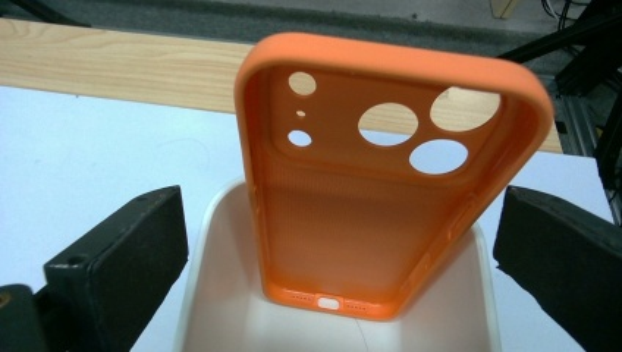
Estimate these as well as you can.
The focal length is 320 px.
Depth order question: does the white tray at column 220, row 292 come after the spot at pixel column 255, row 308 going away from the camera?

No.

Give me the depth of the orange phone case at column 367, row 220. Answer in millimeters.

122 mm.

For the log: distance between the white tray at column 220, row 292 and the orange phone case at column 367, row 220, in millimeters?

64 mm.

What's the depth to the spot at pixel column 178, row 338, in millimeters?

94 mm.

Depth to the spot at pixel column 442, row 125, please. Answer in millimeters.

250 mm.

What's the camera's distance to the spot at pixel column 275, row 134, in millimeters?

89 mm.

